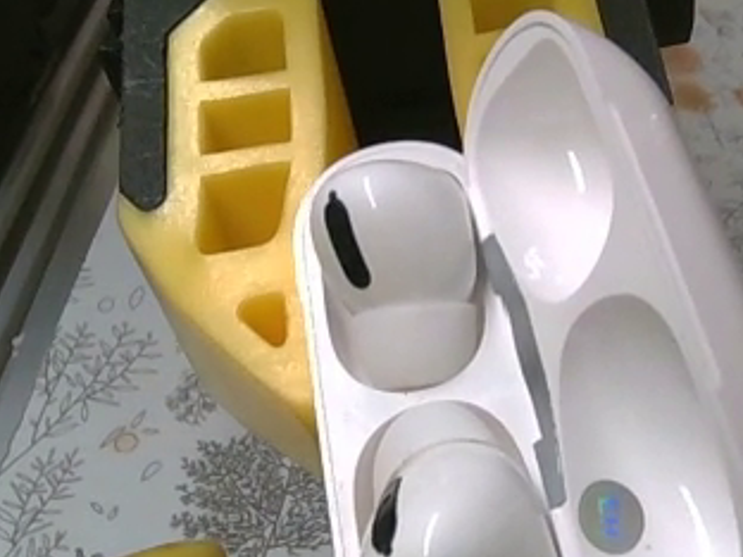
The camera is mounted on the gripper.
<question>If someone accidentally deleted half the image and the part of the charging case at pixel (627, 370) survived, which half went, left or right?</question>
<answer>left</answer>
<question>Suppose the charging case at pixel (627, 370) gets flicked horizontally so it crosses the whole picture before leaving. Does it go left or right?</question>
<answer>left</answer>
